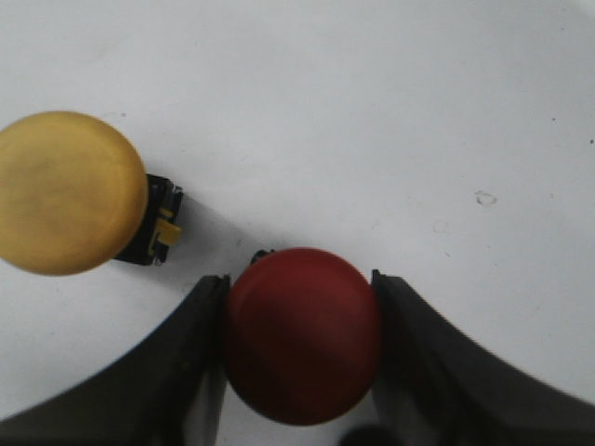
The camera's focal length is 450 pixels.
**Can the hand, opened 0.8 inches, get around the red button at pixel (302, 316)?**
no

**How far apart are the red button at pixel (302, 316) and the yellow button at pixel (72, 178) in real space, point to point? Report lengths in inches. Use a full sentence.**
As the crow flies, the red button at pixel (302, 316) to the yellow button at pixel (72, 178) is 2.4 inches.

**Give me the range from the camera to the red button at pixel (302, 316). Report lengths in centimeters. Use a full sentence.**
The red button at pixel (302, 316) lies at roughly 10.4 centimeters from the camera.

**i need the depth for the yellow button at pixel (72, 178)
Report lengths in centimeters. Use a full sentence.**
The yellow button at pixel (72, 178) is at a depth of 10.4 centimeters.

